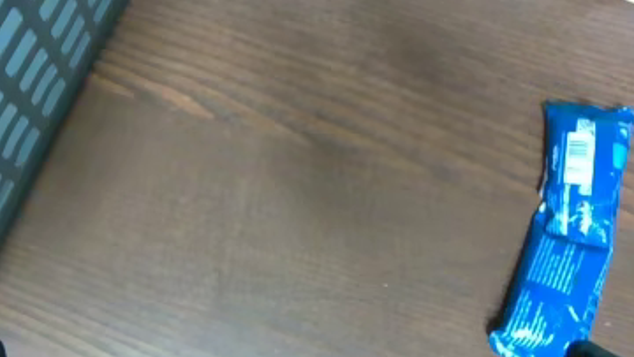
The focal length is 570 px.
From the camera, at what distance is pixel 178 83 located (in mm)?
425

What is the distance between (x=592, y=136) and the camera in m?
0.404

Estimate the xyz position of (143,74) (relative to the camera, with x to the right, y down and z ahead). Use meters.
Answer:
(-0.132, -0.079, 0.425)

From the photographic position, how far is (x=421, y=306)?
1.295ft

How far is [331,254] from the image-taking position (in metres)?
0.400

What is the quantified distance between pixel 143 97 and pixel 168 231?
10.4 centimetres

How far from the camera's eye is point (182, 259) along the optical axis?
0.392m

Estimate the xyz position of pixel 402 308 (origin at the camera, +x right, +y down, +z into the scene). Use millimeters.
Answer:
(57, 88, 393)

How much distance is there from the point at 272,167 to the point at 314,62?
89mm

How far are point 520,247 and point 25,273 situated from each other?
34.4 cm

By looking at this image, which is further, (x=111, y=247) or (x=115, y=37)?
(x=115, y=37)

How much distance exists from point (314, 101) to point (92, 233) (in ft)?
0.610

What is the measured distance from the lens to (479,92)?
0.438m

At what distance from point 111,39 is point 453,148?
0.272 m

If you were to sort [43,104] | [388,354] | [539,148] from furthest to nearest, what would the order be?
[539,148], [388,354], [43,104]

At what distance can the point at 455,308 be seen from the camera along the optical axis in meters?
0.396

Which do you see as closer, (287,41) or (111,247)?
(111,247)

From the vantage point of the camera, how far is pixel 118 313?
379mm

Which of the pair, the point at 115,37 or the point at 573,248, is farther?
the point at 115,37

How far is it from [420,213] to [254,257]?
0.121m

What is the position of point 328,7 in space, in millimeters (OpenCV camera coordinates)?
(8, -134, 449)

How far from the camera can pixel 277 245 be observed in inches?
15.69

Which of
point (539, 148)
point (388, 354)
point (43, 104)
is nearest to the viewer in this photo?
point (43, 104)
